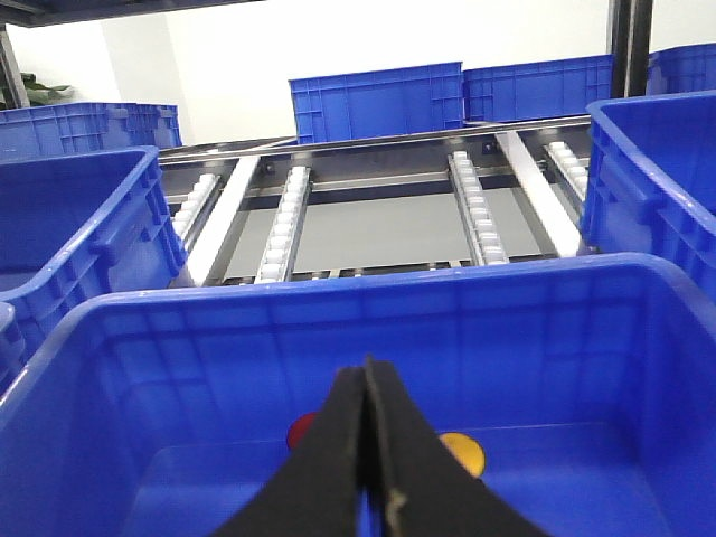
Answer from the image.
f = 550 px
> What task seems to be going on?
The gripper seems to be picking items from a bin or placing them into it.
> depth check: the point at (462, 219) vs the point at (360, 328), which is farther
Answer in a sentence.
Between the point at (462, 219) and the point at (360, 328), the greater distance from the camera belongs to the point at (462, 219).
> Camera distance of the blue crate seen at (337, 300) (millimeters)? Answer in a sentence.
From the viewpoint of this photo, the blue crate seen at (337, 300) is 402mm away.
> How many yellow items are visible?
Just one.
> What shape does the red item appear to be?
It looks rounded, though part of it is hidden behind the gripper.
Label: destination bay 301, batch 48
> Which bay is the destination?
The destination is bay 301.
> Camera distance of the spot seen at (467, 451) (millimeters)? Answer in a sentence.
The camera sees the spot seen at (467, 451) at a depth of 367mm.
